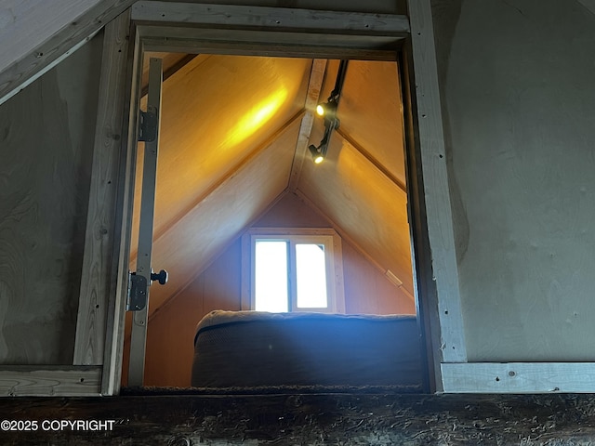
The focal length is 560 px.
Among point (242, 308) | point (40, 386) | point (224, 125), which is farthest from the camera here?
point (242, 308)

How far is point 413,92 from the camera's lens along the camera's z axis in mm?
1656

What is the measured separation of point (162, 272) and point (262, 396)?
438mm

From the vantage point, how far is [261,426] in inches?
51.4

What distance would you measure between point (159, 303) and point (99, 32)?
10.5 feet

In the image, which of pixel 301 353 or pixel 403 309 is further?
pixel 403 309

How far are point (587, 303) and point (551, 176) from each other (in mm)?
374

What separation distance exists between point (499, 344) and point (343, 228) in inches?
141

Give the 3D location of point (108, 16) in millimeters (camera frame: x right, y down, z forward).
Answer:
(-550, -601, 1636)

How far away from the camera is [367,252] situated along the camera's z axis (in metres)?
4.94

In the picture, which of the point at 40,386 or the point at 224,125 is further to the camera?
the point at 224,125

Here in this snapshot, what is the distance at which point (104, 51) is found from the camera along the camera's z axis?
1.63 meters

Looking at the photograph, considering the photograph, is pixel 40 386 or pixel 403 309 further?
pixel 403 309

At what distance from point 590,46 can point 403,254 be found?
8.03ft

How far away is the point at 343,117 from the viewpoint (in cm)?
337

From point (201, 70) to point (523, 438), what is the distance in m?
1.76

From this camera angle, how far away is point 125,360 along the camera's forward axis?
3939mm

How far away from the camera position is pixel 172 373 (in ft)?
14.8

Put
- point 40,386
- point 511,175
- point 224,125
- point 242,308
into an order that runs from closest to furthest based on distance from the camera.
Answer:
1. point 40,386
2. point 511,175
3. point 224,125
4. point 242,308

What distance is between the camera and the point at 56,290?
1396mm

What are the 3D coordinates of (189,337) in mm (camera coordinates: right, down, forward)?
(-886, 939, 4605)

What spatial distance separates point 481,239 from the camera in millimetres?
1528

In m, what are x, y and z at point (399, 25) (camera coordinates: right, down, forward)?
(0.31, -0.61, 1.73)
